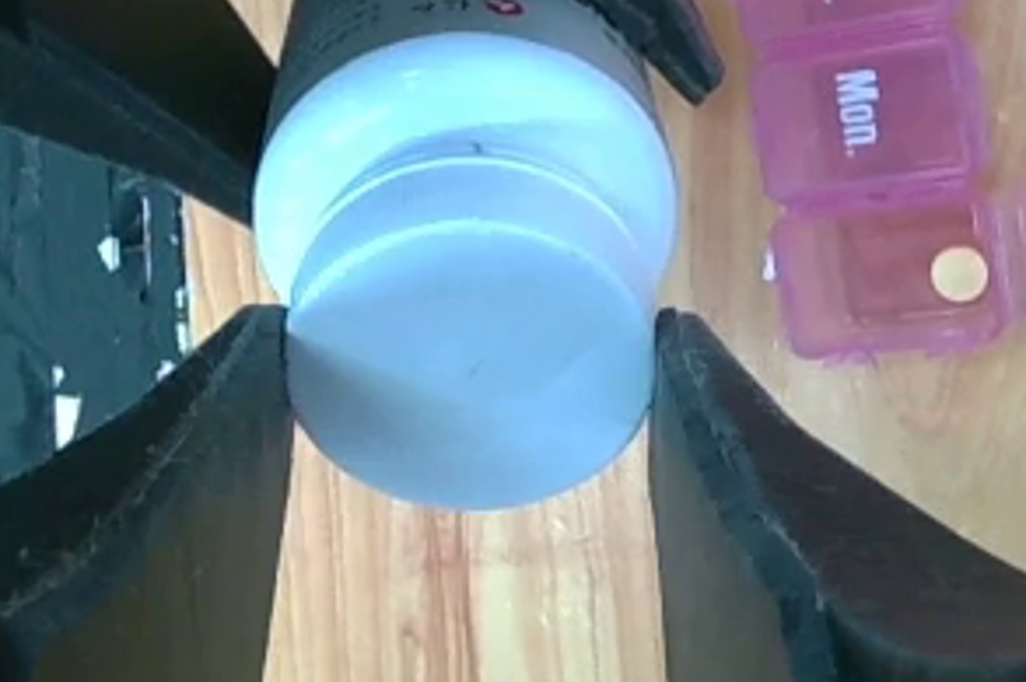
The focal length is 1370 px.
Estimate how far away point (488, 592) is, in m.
0.295
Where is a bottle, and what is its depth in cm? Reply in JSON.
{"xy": [467, 176], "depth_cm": 13.5}
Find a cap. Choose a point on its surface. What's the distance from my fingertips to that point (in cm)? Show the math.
Where the fingertips would meet: pixel (473, 349), depth ≈ 14.9 cm
Cap: pixel (467, 316), depth ≈ 13.5 cm
Ahead = object depth − fingertip depth = 13.5 − 14.9 = -1.4 cm
Right of the fingertips ≈ 0.0 cm
Down from the fingertips ≈ -0.5 cm
Straight-line distance = √(ahead² + right² + down²) = √((-1.4)² + 0.0² + (-0.5)²) = 1.5 cm
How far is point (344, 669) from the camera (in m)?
0.308
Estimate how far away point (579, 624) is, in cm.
28.8
